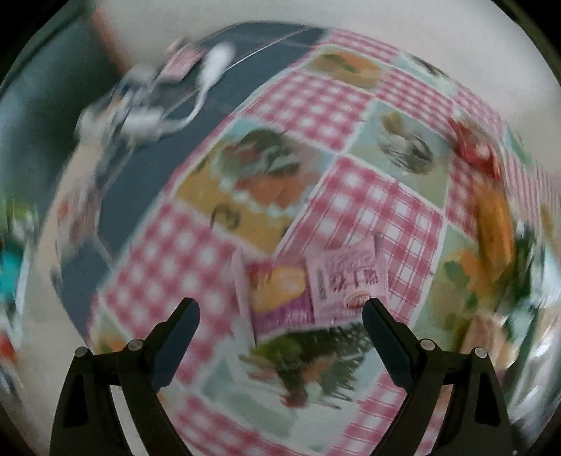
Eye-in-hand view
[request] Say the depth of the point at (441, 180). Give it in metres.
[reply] 0.175 metres.
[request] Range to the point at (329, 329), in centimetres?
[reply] 14.6 centimetres.
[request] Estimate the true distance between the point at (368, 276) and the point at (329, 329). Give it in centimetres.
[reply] 5.2 centimetres.
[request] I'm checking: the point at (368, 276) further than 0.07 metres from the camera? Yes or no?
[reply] Yes.
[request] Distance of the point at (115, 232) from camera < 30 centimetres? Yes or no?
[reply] Yes.
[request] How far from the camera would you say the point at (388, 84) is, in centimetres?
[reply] 22.1 centimetres.
